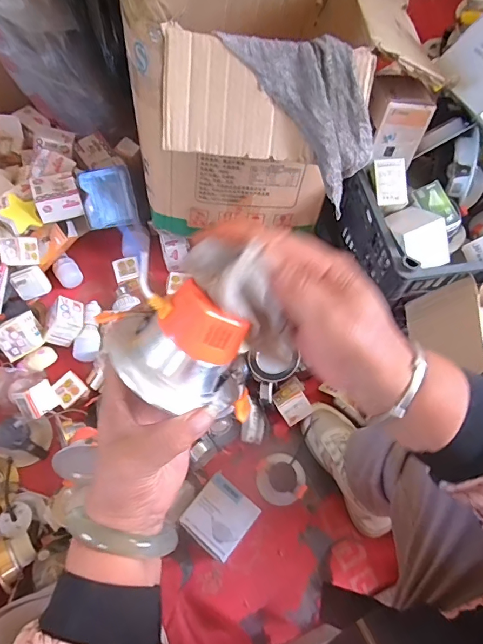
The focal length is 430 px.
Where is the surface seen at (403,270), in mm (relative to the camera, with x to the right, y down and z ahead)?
(250, -79, 665)

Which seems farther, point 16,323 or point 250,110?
point 16,323

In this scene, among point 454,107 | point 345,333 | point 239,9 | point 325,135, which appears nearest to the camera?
point 345,333

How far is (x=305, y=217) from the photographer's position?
0.83 metres

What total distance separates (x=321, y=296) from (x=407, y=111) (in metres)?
0.58

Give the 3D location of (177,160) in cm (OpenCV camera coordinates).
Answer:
(-10.5, -26.6, 70.8)

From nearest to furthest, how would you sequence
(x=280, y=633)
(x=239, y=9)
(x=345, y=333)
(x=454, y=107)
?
(x=345, y=333)
(x=280, y=633)
(x=454, y=107)
(x=239, y=9)

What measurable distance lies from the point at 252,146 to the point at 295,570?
0.68m

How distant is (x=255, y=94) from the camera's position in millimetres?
598

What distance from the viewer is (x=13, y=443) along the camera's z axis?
74.8 centimetres

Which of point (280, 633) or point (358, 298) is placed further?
point (280, 633)

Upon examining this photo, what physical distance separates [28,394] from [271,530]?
489 millimetres

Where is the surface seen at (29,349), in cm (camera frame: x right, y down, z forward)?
(-40.6, 5.2, 82.6)

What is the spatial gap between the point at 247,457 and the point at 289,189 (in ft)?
1.64

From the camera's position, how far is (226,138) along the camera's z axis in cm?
61.3

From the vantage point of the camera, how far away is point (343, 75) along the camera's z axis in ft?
1.94

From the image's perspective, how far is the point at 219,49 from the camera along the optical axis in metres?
0.57

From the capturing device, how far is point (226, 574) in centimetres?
72.5

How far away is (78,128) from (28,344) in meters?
0.56

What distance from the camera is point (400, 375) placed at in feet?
0.86

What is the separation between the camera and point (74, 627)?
0.25 metres

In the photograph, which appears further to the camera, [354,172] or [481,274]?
[481,274]

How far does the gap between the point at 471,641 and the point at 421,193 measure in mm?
663
